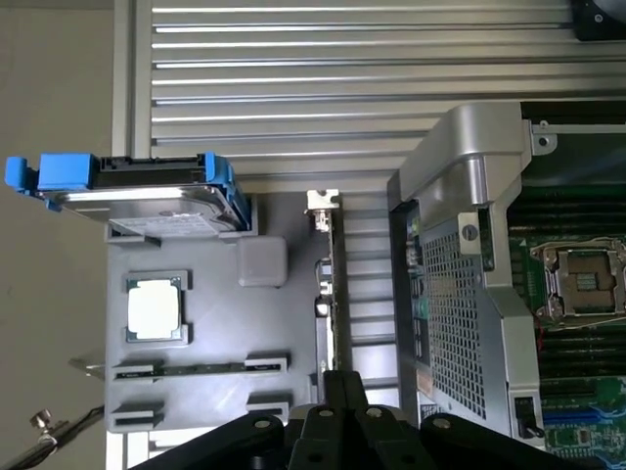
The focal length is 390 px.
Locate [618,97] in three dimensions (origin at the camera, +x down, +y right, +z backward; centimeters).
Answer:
(-15.2, 32.9, -40.9)

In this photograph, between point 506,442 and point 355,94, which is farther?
point 355,94

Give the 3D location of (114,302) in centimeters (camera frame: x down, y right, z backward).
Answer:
(5.5, -17.5, -33.9)

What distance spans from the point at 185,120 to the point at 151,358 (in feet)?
0.746

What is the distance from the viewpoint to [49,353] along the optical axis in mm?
1158

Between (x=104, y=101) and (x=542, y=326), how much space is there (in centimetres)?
139.4

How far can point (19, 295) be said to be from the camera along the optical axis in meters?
1.183

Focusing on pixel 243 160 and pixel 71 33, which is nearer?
pixel 243 160

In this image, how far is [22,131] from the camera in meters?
1.251

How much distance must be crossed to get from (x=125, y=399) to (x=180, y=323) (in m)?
0.079

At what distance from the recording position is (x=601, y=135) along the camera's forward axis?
22.0 centimetres

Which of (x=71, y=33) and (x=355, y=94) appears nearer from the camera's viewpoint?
(x=355, y=94)

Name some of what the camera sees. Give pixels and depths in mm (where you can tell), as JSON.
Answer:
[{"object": "gray holder tray", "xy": [211, 323], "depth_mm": 345}, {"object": "gpu", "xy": [335, 294]}]

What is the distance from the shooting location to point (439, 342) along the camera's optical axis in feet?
0.930

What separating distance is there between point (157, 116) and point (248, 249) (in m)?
0.237

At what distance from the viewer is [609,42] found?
41.9cm

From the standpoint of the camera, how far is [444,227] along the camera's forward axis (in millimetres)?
266

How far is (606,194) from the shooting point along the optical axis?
365 millimetres
